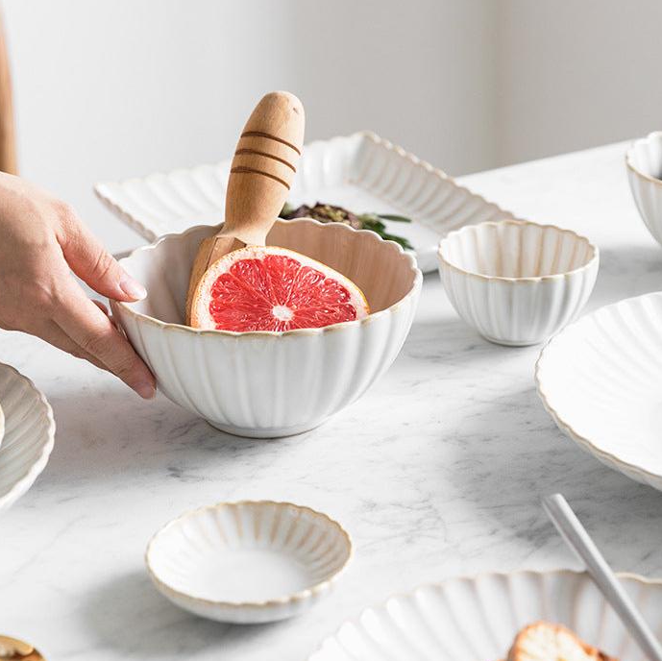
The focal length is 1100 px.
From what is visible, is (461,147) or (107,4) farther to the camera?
(461,147)

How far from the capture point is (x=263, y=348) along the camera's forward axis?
0.72 metres

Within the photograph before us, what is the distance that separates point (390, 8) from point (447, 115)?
0.34 meters

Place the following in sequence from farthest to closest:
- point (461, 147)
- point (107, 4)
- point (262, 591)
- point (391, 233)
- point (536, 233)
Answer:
point (461, 147) > point (107, 4) > point (391, 233) > point (536, 233) > point (262, 591)

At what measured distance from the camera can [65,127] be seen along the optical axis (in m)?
2.49

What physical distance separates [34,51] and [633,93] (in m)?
1.32

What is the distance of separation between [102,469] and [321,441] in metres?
0.16

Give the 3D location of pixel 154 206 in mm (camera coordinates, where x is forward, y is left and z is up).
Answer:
(1299, 208, 146)

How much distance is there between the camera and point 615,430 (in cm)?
78

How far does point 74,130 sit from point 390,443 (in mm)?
1881

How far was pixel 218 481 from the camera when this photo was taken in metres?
0.77

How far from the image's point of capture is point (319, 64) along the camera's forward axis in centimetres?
268

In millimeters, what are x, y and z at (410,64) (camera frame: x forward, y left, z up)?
(2796, -202, 673)

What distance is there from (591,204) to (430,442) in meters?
0.59

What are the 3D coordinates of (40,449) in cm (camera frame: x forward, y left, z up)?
(70, 18, -7)

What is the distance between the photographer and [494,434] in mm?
827

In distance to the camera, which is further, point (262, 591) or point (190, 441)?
point (190, 441)

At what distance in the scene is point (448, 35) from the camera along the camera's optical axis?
9.19ft

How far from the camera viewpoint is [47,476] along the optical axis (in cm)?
79

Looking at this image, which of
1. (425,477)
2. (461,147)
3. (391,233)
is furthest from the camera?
(461,147)

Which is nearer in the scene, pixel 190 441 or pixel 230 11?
pixel 190 441

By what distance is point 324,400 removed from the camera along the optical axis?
2.53 feet

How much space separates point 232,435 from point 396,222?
48cm
